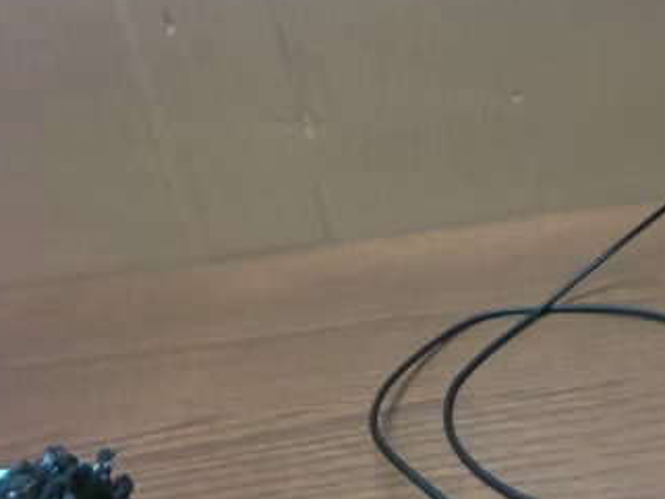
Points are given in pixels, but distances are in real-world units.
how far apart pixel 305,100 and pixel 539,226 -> Estimated: 24.0cm.
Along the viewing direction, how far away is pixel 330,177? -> 64.3cm, roughly.
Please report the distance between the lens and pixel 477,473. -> Estimated at 34.3cm.
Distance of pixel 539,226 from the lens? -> 58.5cm from the camera.
